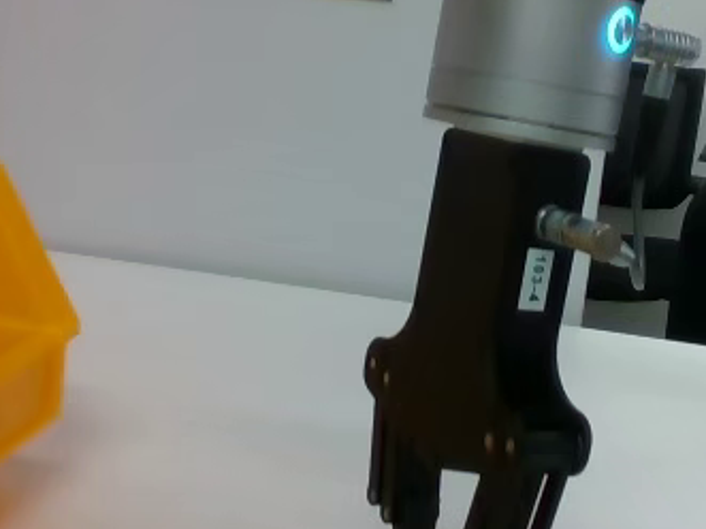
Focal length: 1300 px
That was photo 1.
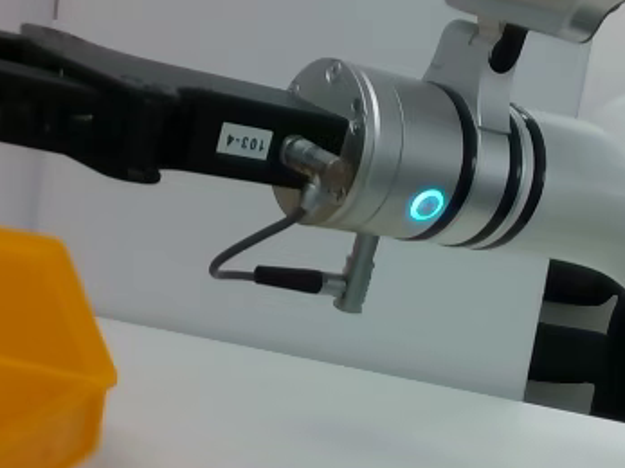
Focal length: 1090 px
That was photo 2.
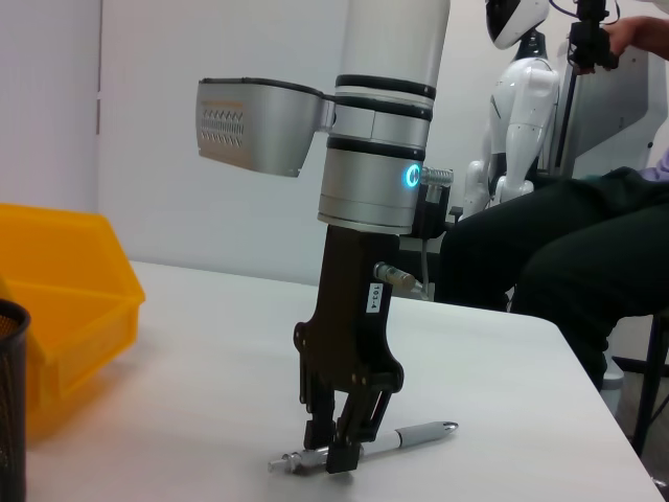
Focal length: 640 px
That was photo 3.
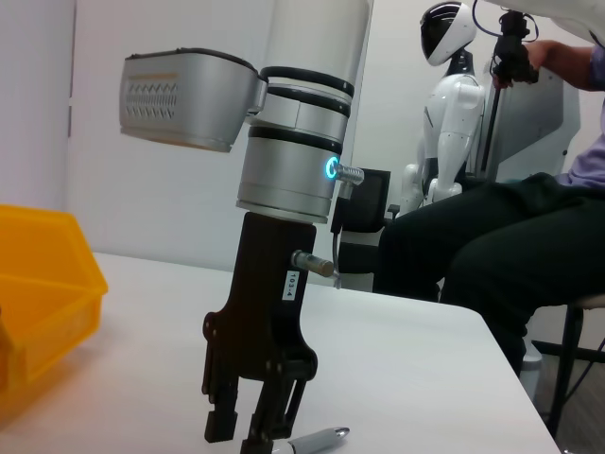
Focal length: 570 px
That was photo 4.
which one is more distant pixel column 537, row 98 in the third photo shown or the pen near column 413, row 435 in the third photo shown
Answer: Pixel column 537, row 98 in the third photo shown.
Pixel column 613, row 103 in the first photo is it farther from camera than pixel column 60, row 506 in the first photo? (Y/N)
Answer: N.
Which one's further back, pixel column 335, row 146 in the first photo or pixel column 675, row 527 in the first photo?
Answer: Pixel column 335, row 146 in the first photo.
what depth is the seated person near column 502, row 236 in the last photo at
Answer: ~1020 millimeters.
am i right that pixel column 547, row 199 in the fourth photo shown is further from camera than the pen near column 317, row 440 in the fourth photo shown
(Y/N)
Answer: Y.
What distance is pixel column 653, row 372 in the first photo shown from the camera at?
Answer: ~720 millimeters.
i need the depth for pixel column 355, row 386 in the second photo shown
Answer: ~775 millimeters.
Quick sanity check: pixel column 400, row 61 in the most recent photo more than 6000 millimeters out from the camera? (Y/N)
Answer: N.
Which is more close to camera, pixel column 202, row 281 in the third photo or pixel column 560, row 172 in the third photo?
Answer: Pixel column 202, row 281 in the third photo.
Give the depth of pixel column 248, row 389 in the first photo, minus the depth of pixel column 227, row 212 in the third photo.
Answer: -182 millimeters.
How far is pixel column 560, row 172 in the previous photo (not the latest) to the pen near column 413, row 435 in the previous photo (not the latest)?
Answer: ~1660 millimeters.
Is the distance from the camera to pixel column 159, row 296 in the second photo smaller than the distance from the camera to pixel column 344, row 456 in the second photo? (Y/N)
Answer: N.
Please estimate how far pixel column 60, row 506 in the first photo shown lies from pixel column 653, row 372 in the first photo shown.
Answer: ~355 millimeters.
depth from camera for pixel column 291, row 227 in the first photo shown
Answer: ~832 millimeters.
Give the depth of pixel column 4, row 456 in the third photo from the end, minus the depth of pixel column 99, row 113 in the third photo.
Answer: -397 millimeters.
